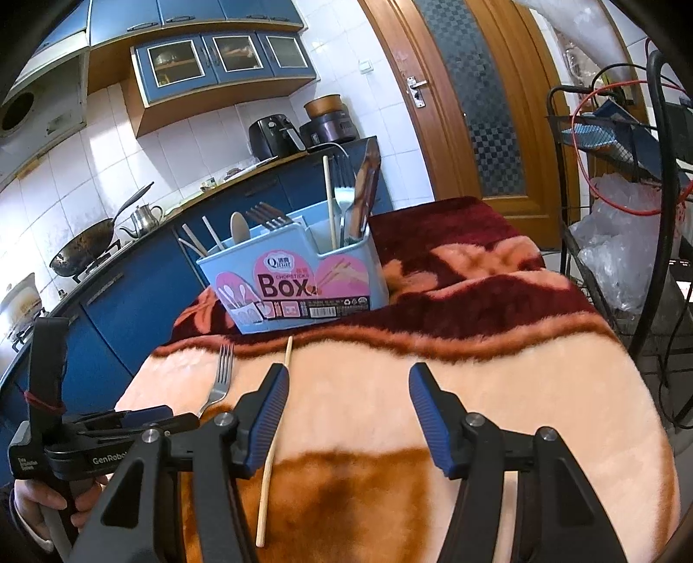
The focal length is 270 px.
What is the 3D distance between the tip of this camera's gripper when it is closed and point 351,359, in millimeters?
80

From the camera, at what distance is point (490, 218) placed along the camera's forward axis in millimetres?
341

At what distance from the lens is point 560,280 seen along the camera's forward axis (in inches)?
7.27

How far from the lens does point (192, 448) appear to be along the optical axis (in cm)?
6.5

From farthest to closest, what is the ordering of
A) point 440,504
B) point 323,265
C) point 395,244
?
point 395,244, point 323,265, point 440,504

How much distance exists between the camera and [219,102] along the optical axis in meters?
1.008

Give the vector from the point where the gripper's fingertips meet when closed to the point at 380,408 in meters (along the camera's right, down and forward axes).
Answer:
(0.021, 0.033, 0.032)

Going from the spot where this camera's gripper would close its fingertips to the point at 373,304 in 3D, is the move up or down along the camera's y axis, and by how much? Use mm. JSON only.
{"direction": "up", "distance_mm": 33}

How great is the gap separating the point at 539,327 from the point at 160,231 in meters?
0.884

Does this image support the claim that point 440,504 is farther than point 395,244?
No

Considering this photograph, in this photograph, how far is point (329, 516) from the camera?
108mm

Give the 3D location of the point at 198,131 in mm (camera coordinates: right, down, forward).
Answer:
(-804, -911, 1050)

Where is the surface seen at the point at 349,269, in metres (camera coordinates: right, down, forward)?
(0.002, -0.028, 0.240)

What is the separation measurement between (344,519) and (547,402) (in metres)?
0.131

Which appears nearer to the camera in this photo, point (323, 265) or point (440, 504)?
point (440, 504)

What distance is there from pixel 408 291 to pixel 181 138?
4.696ft

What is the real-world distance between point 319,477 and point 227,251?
215mm

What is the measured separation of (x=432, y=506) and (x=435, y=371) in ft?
0.303

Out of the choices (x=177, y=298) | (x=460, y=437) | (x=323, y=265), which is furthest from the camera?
(x=177, y=298)

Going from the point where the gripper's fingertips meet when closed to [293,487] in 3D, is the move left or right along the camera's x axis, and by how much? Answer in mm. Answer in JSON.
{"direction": "left", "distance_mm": 34}

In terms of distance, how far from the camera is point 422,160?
1317 millimetres

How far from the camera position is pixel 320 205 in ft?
0.879

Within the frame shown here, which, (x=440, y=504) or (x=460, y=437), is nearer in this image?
(x=460, y=437)

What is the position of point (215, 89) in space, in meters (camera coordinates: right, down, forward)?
(-0.619, -0.988, 0.830)

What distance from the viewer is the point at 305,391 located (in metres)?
0.195

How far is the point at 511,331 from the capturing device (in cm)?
17.0

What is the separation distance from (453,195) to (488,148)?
33.9 centimetres
